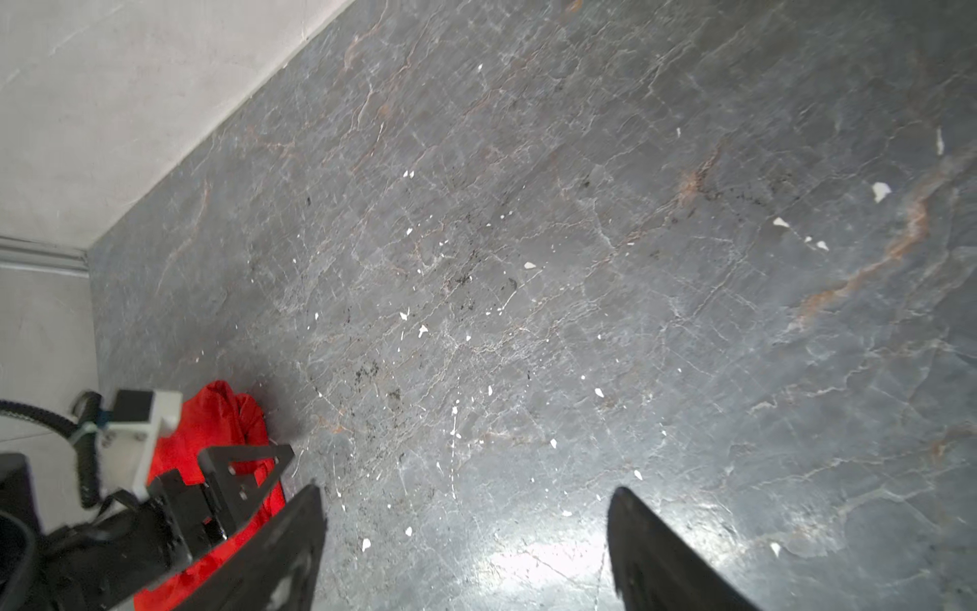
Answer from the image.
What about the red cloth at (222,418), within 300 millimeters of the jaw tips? no
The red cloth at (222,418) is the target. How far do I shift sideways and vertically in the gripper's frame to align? left 253 millimeters, then down 172 millimeters
